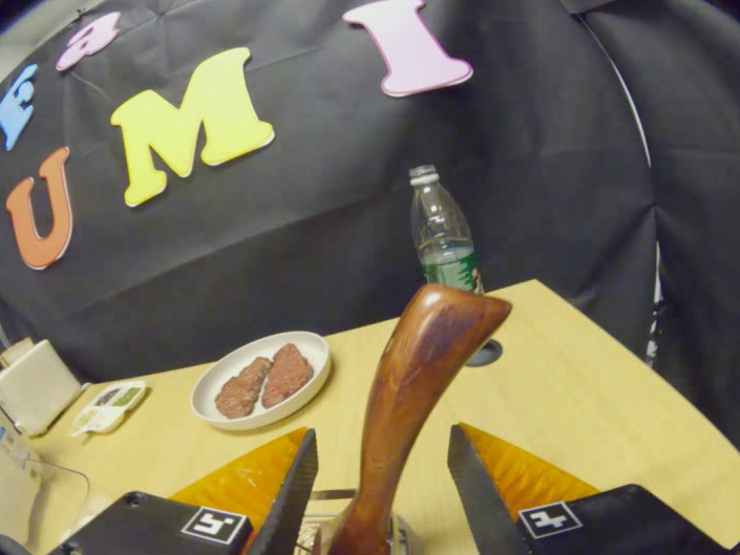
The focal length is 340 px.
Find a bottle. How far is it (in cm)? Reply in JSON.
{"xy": [441, 234], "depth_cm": 36.3}
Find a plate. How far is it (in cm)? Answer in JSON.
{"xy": [311, 344], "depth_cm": 47.2}
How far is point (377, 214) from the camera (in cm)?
58.0
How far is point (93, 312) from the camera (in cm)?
59.2
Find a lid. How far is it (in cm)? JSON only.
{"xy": [422, 174], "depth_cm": 33.5}
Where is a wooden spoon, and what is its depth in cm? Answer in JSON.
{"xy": [450, 321], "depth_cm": 9.2}
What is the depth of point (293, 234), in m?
0.588
